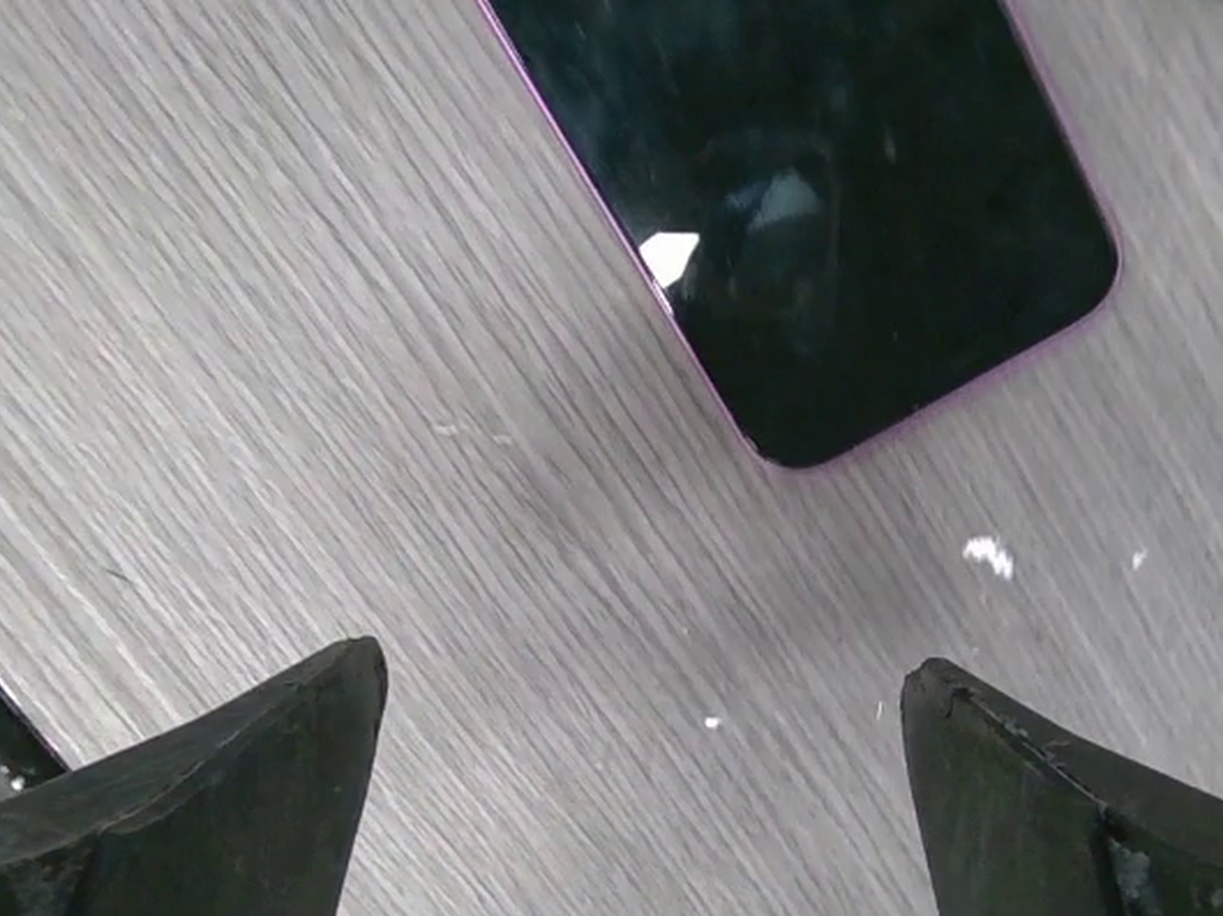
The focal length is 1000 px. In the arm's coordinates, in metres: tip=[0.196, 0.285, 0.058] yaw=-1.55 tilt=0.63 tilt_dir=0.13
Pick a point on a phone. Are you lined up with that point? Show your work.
Phone: at (818, 139)
Where the gripper would land if lowered straight down: (659, 583)
Gap right in the image: about 0.026 m
Gap up in the image: about 0.079 m
Image right, in the arm's axes = (cos(yaw), sin(yaw)) = (cos(-1.55), sin(-1.55)) = (0.021, -1.000)
Image up, in the arm's axes = (-sin(yaw), cos(yaw)) = (1.000, 0.021)
Move = gap right * image right + gap up * image up = 0.026 * (0.021, -1.000) + 0.079 * (1.000, 0.021) = (0.080, -0.024) m
Target = tip + move = (0.196, 0.285) + (0.080, -0.024) = (0.276, 0.261) m
Length of the move = sqrt(0.080^2 + (-0.024)^2) = 0.084 m
Lined up (within 0.02 m)? 0.084 >= 0.02, so no
